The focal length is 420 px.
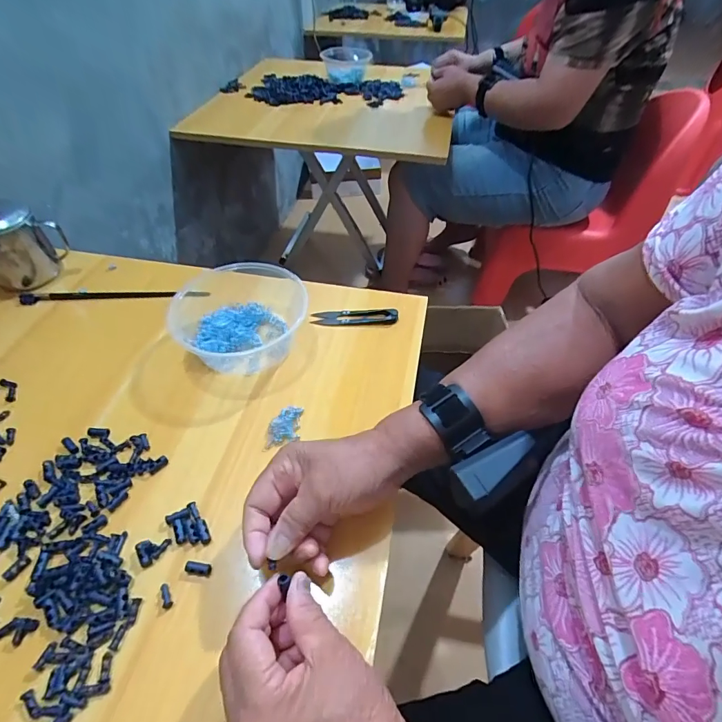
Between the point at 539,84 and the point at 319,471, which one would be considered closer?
the point at 319,471

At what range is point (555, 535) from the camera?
299 mm

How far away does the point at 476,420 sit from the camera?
319mm

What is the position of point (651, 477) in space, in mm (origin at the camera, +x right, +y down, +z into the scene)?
(138, 55, 199)

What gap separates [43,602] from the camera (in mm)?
304

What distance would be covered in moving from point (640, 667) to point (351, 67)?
124.0 centimetres

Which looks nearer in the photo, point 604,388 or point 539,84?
point 604,388

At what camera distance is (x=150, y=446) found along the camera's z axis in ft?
1.278

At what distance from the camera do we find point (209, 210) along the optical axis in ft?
3.463

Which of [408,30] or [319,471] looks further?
[408,30]

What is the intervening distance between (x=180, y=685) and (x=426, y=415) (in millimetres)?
246

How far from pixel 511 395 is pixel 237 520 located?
243 mm

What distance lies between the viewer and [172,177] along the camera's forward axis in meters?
0.908

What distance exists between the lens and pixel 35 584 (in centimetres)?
31.0

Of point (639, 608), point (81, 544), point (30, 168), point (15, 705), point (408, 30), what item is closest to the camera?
point (639, 608)

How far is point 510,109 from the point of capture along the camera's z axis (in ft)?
2.759

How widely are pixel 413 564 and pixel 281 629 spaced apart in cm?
56.0

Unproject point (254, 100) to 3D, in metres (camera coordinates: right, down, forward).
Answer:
(-0.245, -0.600, 0.964)

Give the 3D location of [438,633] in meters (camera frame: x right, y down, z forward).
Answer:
(0.133, 0.468, 0.717)

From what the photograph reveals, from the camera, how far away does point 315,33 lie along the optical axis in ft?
4.552

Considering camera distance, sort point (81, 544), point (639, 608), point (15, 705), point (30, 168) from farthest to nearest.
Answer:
point (30, 168)
point (81, 544)
point (15, 705)
point (639, 608)

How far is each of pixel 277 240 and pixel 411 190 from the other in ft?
2.016

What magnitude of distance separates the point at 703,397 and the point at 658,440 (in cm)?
2.7
